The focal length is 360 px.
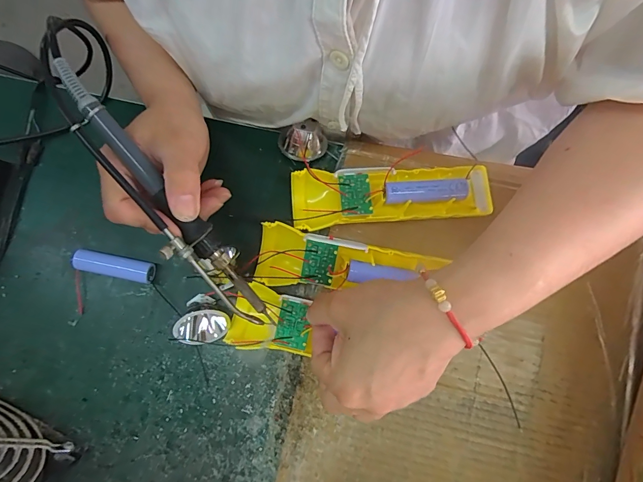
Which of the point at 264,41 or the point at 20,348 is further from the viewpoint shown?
the point at 20,348

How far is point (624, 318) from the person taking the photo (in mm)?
315

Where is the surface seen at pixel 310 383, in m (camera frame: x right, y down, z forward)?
(-0.010, 0.115, 0.294)

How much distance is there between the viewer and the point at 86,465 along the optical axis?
268 millimetres

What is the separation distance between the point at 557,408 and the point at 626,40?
257 millimetres

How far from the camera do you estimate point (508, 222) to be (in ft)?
0.694

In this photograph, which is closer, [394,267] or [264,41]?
[264,41]

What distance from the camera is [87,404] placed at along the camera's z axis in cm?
27.7

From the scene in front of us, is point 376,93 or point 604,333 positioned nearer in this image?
point 376,93

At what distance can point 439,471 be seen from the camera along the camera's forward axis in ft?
0.959

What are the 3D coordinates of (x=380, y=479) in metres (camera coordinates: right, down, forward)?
(0.044, 0.184, 0.287)

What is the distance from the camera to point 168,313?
30.0cm

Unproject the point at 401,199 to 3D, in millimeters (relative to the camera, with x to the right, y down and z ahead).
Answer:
(61, -33, 295)

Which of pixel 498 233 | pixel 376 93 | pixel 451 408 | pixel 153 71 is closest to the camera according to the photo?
pixel 498 233

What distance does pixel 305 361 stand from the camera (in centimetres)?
29.8

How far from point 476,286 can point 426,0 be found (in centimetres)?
14.5

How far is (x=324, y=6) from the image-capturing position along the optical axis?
18.9 cm

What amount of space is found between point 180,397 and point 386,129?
10.60 inches

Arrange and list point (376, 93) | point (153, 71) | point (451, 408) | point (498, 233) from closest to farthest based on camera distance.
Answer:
point (498, 233)
point (376, 93)
point (153, 71)
point (451, 408)

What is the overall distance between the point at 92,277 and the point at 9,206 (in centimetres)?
9.7

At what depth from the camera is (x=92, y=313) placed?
291 millimetres

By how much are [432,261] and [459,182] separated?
6.6 cm

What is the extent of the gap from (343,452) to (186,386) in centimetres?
13.6
